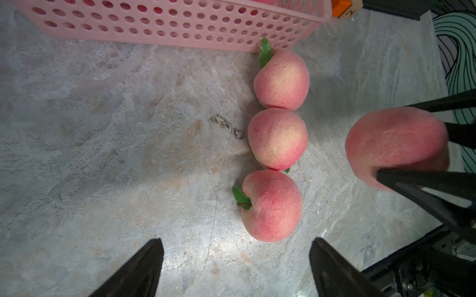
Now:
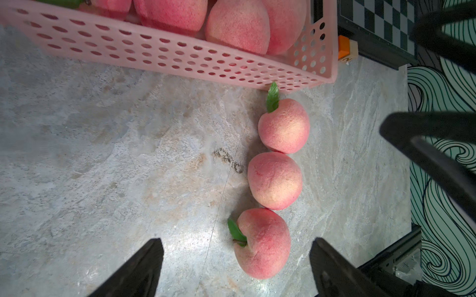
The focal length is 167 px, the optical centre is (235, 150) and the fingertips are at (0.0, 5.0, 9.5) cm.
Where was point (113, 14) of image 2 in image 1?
out of view
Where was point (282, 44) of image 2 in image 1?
out of view
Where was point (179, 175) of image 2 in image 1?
[177, 141]
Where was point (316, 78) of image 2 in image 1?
[307, 18]
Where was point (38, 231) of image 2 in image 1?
[48, 194]
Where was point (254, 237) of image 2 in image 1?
[256, 193]
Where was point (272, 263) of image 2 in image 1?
[279, 220]
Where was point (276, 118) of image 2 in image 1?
[268, 69]
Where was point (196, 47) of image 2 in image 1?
out of view
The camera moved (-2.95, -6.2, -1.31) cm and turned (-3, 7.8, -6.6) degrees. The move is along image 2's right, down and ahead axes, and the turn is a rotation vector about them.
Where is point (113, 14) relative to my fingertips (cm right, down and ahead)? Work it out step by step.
Same point in image 1: out of view, so can't triangulate
Estimated depth ≈ 14.9 cm
Right of the camera ≈ -10.8 cm
Down from the camera ≈ -11.4 cm
Offset = (right, down, depth) - fingertips = (-10.8, -11.4, 14.9) - (0.0, 5.0, 9.5) = (-10.8, -16.4, 5.4) cm
Would closing now pinch that exact spot? no
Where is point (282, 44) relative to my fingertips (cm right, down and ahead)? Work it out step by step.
Same point in image 1: out of view, so can't triangulate
Estimated depth ≈ 22.8 cm
Right of the camera ≈ 6.4 cm
Down from the camera ≈ -13.6 cm
Offset = (right, down, depth) - fingertips = (6.4, -13.6, 22.8) - (0.0, 5.0, 9.5) = (6.4, -18.6, 13.3) cm
Would closing now pinch that exact spot? no
